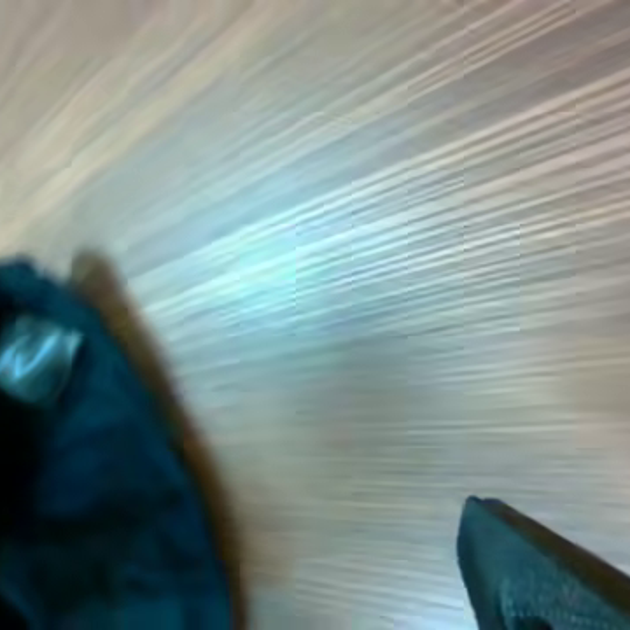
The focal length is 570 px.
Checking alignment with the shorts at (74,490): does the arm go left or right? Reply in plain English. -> Relative to my fingers, the shorts at (74,490) are on my left.
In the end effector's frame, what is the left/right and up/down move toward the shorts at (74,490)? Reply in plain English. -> The sideways and vertical offset from the gripper's axis to the shorts at (74,490) is 60 millimeters left and 78 millimeters down.
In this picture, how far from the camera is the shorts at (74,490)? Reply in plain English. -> The camera is separated from the shorts at (74,490) by 212 millimeters.
